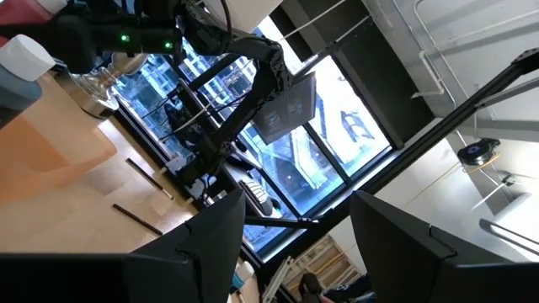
What translation, sideways and vertical only, points the jaws at the white cap @ (27, 60)? -> Move 19.1 cm left and 5.3 cm up.
Give the along-axis distance from the fingertip plane to the white cap @ (27, 60). -> 11.4 cm in the pointing direction.
